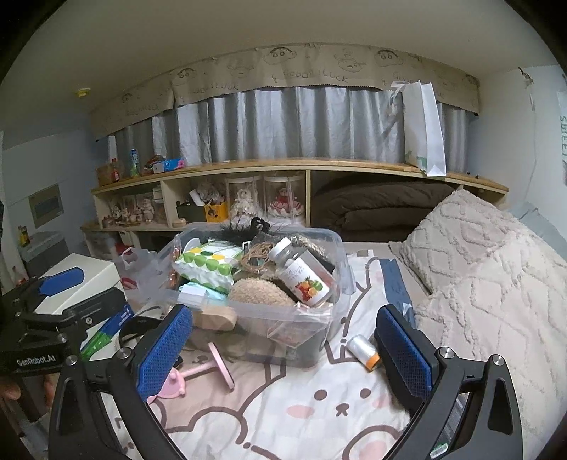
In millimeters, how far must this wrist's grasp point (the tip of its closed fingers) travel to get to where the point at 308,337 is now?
242

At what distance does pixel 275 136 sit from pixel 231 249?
0.847 metres

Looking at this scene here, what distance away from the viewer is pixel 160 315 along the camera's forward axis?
490 mm

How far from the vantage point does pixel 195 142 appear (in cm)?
111.0

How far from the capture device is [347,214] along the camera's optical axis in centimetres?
76.9

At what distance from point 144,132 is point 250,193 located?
3.043 ft

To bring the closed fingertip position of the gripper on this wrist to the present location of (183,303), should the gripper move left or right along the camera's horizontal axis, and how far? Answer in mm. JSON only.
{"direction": "left", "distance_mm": 162}

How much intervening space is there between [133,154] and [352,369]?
4.416 feet

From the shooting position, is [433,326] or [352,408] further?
[433,326]

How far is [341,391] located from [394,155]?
1063mm

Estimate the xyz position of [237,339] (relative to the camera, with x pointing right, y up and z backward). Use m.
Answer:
(-0.088, -0.179, -0.373)

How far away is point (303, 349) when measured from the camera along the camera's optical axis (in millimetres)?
359

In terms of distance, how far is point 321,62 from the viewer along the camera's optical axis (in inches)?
31.50

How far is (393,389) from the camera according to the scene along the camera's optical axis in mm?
285

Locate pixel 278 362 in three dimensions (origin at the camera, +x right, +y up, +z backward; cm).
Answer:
(-1.4, -24.3, -39.7)

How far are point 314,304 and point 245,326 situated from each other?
125 millimetres

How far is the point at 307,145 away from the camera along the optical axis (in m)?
1.054

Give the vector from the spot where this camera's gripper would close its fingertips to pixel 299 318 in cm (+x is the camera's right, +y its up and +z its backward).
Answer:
(1.9, -6.5, -15.3)

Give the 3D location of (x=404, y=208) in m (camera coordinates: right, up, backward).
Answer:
(0.450, 0.133, -0.727)

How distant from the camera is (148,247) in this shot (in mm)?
1126

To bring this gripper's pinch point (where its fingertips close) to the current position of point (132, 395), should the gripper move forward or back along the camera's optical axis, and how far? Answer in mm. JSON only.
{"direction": "back", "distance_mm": 85}

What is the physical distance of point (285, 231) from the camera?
49.3 centimetres

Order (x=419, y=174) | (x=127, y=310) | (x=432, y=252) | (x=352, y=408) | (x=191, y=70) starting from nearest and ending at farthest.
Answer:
1. (x=352, y=408)
2. (x=127, y=310)
3. (x=432, y=252)
4. (x=419, y=174)
5. (x=191, y=70)

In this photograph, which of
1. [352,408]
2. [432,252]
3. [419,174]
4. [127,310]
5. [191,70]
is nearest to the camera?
[352,408]

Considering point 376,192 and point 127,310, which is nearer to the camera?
point 127,310

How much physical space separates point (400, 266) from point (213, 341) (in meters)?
0.639

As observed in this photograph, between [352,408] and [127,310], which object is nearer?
[352,408]
